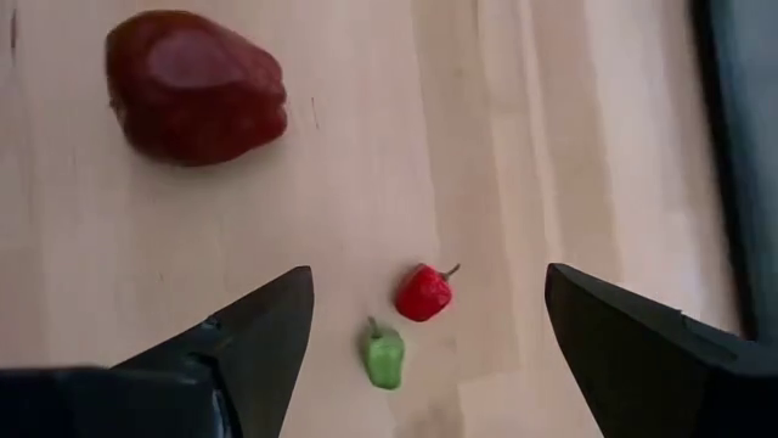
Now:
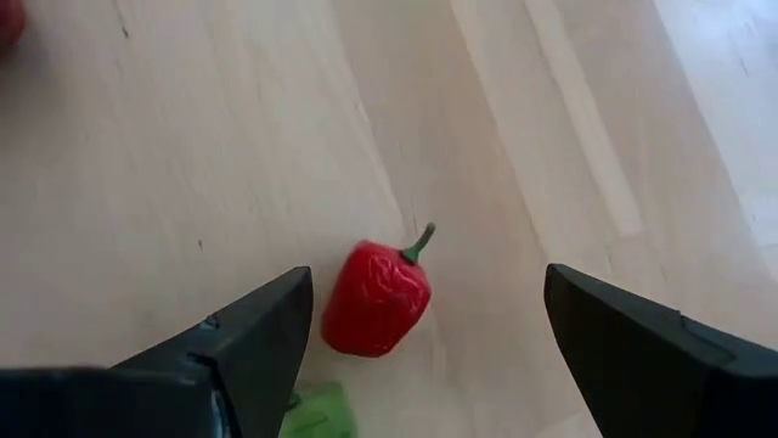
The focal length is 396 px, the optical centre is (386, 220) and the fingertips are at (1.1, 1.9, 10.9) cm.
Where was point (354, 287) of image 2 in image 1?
[416, 287]
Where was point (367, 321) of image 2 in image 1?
[419, 304]
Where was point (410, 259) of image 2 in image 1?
[445, 278]
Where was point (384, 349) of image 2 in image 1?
[424, 319]
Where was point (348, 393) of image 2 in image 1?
[402, 337]
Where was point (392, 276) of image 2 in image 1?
[436, 286]
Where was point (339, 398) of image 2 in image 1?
[401, 338]
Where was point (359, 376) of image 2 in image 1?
[406, 329]
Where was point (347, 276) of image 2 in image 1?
[413, 281]
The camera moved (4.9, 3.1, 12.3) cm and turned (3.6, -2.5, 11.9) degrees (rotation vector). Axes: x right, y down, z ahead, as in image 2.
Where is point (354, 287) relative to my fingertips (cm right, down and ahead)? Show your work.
In image 1: (416, 287)
Lens distortion: small
Without the rotation = (416, 287) rotated by (-3.6, 2.5, -11.9) degrees = (450, 304)
Shift in x = 450 - 354 = 96 px
Pixels from centre = 450 - 386 = 64 px
Depth = (focal length * move right - pixels from centre * move ahead) / shift = (396 * 4.9 - 64 * 12.3) / 96 = (1940.4 - 787.2) / 96 = 1153.2 / 96 = 12.0 cm
Right of the camera = (x - centre x) * depth / focal length = (354 - 386) * 12.0 / 396 = -1.0 cm
Down from the camera = (y - centre y) * depth / focal length = (287 - 220) * 12.0 / 396 = 2.0 cm
From the fingertips = (right, down, depth) - fingertips = (-1.0, 2.0, 12.0) - (1.1, 1.9, 10.9) = (-2.1, 0.1, 1.1) cm
Between the fingers? maybe
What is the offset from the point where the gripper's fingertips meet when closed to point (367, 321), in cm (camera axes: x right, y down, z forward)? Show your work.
In image 1: (419, 304)
Lens distortion: small
Without the rotation = (419, 304) rotated by (-3.6, 2.5, -11.9) degrees = (457, 320)
Shift in x = 457 - 367 = 90 px
Pixels from centre = 457 - 386 = 71 px
Depth = (focal length * move right - pixels from centre * move ahead) / shift = (396 * 4.9 - 71 * 12.3) / 90 = (1940.4 - 873.3) / 90 = 1067.1 / 90 = 11.9 cm
Right of the camera = (x - centre x) * depth / focal length = (367 - 386) * 11.9 / 396 = -0.6 cm
Down from the camera = (y - centre y) * depth / focal length = (321 - 220) * 11.9 / 396 = 3.0 cm
From the fingertips = (right, down, depth) - fingertips = (-0.6, 3.0, 11.9) - (1.1, 1.9, 10.9) = (-1.7, 1.1, 1.0) cm
Between the fingers? maybe
